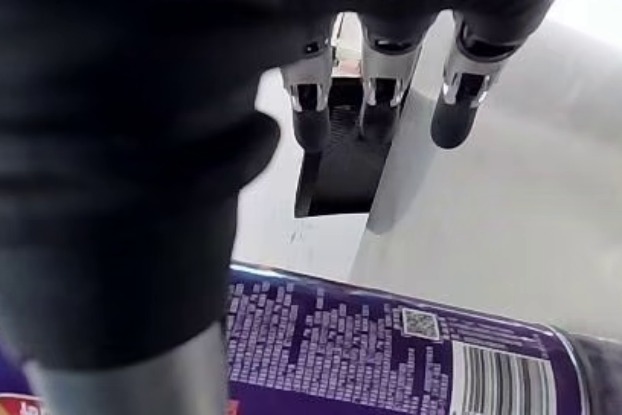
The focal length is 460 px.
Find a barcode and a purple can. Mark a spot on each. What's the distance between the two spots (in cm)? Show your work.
Barcode: at (503, 391), depth ~ 15.1 cm
Purple can: at (360, 383), depth ~ 14.4 cm
Gap across the image ~ 4.8 cm
Depth gap = 15.1 - 14.4 = 0.7 cm
Total distance = sqrt(gap across the image**2 + depth gap**2) = sqrt(4.8**2 + 0.7**2) = 4.9 cm
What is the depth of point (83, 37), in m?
0.043
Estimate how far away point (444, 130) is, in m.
0.181
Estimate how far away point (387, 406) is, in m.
0.144
